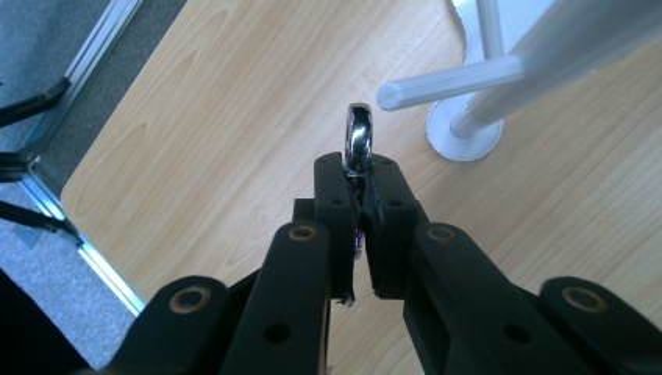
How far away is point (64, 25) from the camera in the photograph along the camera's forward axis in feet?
3.858

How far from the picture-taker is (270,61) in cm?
31.9

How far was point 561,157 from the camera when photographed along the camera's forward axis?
10.59 inches

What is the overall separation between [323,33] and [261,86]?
7.6cm

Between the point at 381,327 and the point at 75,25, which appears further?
the point at 75,25

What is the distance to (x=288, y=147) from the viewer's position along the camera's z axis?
322 millimetres

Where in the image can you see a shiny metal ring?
(358, 141)

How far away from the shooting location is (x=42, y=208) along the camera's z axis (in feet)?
3.952

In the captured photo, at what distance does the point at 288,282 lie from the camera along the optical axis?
2.48 inches

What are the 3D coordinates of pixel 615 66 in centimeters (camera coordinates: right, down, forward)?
(21.7, -9.2, 25.6)

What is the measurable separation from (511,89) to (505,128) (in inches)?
6.74

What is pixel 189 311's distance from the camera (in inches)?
2.27

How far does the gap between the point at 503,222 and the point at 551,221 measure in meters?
0.037

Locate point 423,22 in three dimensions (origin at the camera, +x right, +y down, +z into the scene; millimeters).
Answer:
(79, -140, 286)

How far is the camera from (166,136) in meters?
0.352

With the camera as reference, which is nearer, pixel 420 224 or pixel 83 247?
pixel 420 224

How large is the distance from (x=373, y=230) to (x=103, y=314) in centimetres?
146.9
